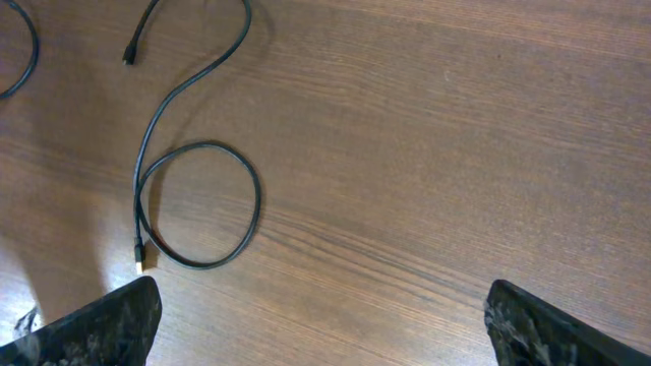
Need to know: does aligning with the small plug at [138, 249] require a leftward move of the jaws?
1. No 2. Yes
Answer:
2. Yes
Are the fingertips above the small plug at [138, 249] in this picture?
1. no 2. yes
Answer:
1. no
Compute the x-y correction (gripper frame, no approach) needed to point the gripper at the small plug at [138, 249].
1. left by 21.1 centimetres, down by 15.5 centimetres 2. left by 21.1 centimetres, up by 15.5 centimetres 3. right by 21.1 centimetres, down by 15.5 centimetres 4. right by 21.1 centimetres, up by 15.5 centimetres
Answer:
1. left by 21.1 centimetres, down by 15.5 centimetres
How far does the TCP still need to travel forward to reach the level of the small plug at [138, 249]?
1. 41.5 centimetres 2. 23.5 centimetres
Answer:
2. 23.5 centimetres
